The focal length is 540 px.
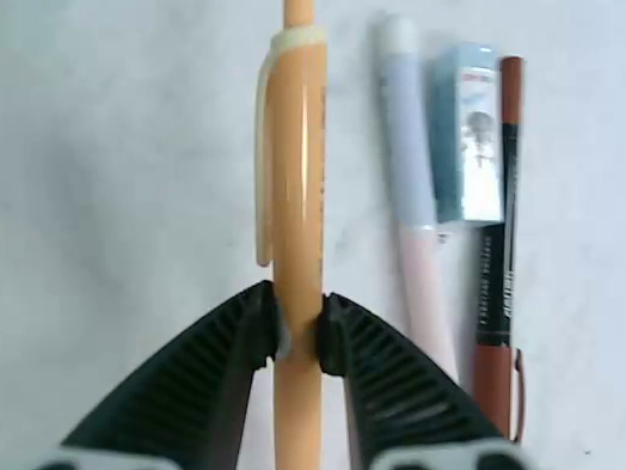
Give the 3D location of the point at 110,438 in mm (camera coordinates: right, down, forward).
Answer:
(-31, 31, 85)

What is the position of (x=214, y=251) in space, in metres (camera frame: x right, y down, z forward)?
(-0.029, 0.005, 0.161)

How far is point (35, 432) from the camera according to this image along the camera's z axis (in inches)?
5.76

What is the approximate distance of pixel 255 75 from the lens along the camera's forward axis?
16.5 centimetres

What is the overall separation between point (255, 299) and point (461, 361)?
8.9 cm

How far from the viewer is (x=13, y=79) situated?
0.15 m

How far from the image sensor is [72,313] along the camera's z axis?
15.0 centimetres

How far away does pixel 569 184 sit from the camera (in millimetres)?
197

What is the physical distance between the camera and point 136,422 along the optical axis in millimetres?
89

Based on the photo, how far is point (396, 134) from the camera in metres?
0.17

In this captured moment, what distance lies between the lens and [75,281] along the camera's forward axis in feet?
0.49

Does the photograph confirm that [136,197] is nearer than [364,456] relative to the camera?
No

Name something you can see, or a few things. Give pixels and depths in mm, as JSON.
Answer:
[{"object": "red-brown pen", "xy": [505, 257], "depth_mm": 180}, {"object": "white-and-pink pen", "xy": [415, 197], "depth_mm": 175}, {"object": "orange pen", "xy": [299, 148], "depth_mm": 122}, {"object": "small pale-blue eraser", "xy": [470, 136], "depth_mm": 176}]

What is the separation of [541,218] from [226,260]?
114 millimetres

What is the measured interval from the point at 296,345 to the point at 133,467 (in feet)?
0.19

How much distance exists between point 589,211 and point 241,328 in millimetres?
147

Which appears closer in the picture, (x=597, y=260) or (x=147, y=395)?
(x=147, y=395)
